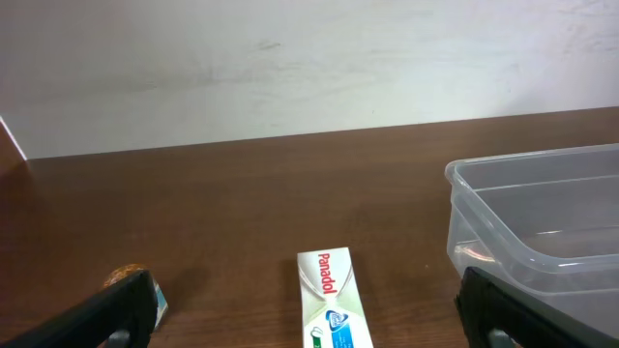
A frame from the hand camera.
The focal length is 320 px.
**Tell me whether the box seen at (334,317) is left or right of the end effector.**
Right, I think.

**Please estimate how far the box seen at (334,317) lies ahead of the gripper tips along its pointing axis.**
9.6 cm or so.

